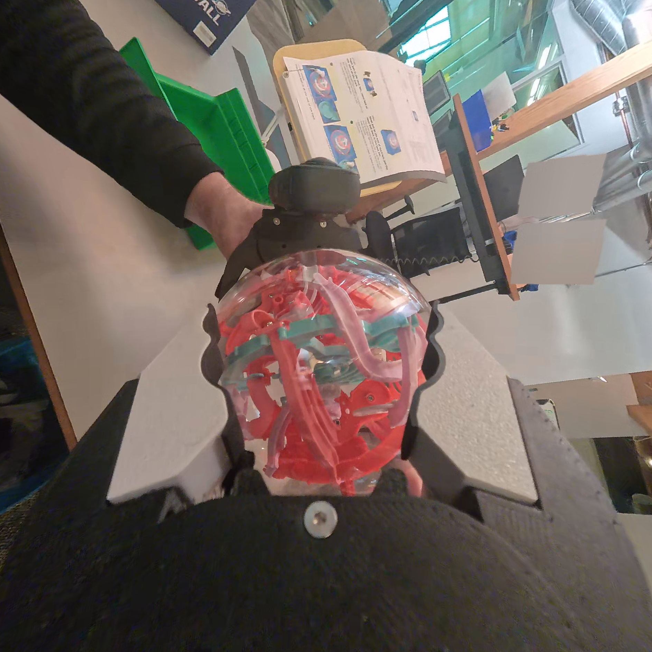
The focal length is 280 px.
Depth to the point at (26, 269), please.
(1) 45 centimeters
(2) 30 centimeters

2

How much is the distance from the point at (435, 21) to the point at (78, 105)?
(1) 908 centimeters
(2) 521 centimeters
(3) 172 centimeters
(4) 300 centimeters

2

How far away from the viewer does the point at (435, 21) sit?
(1) 93 centimeters
(2) 145 centimeters
(3) 228 centimeters
(4) 357 centimeters

4

From the camera, how far is the point at (229, 237)?
(1) 71 centimeters
(2) 27 centimeters
(3) 44 centimeters

2

distance from camera to the point at (453, 29)?
(1) 360 centimeters
(2) 717 centimeters
(3) 1428 centimeters

1

Using depth, how far is the point at (64, 70) from the point at (26, 269)?
(1) 20 centimeters
(2) 41 centimeters
(3) 83 centimeters
(4) 10 centimeters

1

